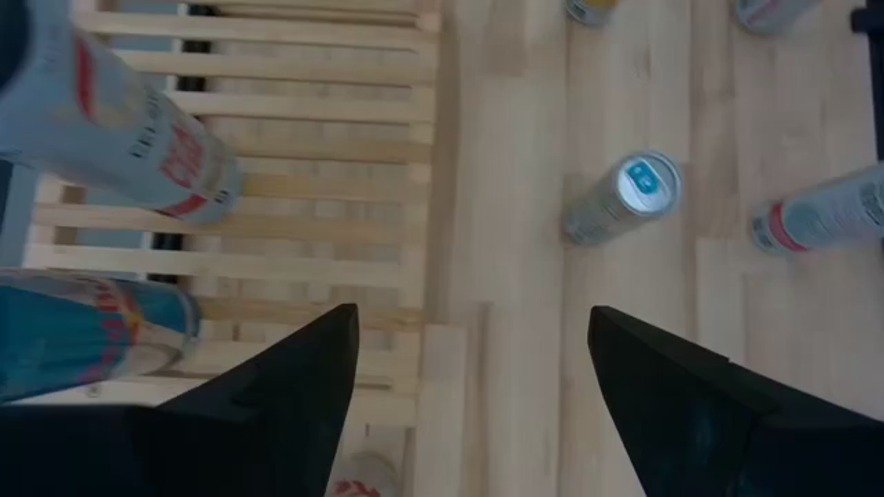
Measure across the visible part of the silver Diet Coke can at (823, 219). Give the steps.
True size ≈ 4.8 cm
Edges: (813, 190), (832, 243)
Size in the image = sqrt((832 - 813)^2 + (243 - 190)^2) = 56 px
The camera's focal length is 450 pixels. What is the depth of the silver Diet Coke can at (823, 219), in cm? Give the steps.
Depth = focal length * true size / size in the image = 450 * 4.8 / 56 = 38.6 cm
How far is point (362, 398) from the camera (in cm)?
26.9
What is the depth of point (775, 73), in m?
0.488
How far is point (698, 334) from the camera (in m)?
0.446
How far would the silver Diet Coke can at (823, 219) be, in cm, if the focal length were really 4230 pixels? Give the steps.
Depth = focal length * true size / size in the image = 4230 * 4.8 / 56 = 362.6 cm
